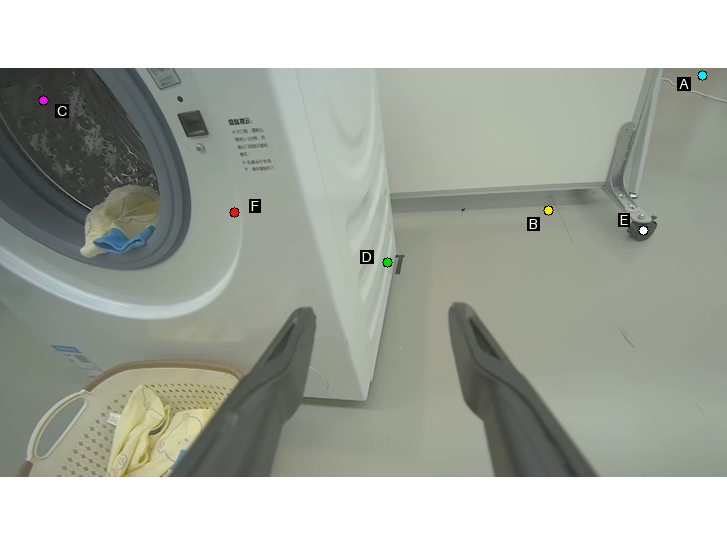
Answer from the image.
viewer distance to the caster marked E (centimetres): 76.6
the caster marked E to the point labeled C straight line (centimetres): 117.2
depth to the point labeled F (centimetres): 36.7
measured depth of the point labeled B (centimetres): 93.6
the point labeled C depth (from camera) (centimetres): 48.8
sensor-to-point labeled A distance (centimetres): 158.0
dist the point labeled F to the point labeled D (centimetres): 43.5
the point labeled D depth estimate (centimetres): 75.6
